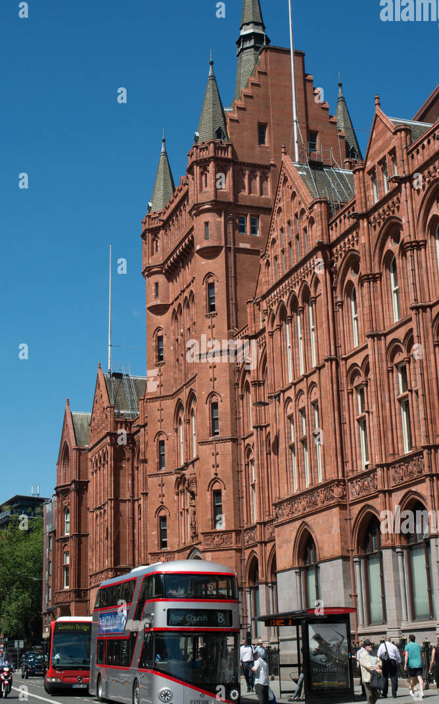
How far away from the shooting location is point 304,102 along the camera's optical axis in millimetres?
57871

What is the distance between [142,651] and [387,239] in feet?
56.8

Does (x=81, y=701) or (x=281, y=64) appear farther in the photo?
(x=281, y=64)

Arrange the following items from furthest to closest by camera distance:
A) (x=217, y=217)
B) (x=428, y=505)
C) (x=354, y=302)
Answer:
(x=217, y=217) > (x=354, y=302) > (x=428, y=505)

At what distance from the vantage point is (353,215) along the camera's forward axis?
37.0 m

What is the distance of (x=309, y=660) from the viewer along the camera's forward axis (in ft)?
87.4

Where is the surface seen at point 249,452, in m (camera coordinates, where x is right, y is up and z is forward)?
(1.58, -5.30, 50.88)

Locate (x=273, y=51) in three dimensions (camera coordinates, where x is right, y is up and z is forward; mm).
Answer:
(3207, 17769, 57655)

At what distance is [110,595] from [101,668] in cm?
341

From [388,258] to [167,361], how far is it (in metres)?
30.2

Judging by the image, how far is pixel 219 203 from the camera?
181ft

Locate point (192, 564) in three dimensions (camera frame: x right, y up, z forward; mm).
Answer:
(-746, -5958, 26871)

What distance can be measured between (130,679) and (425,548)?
1040 cm

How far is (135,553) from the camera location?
75.4 m

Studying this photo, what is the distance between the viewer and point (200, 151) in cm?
5596

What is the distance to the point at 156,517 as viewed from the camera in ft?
205

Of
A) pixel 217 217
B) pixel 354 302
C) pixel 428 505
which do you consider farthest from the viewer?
pixel 217 217

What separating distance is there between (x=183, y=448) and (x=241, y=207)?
1542cm

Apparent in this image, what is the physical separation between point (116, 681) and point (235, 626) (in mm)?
6711

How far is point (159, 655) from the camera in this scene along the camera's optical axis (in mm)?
25848

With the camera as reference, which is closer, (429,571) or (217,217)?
(429,571)

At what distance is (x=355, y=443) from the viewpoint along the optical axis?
3743 cm

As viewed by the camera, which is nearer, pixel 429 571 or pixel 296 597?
pixel 429 571
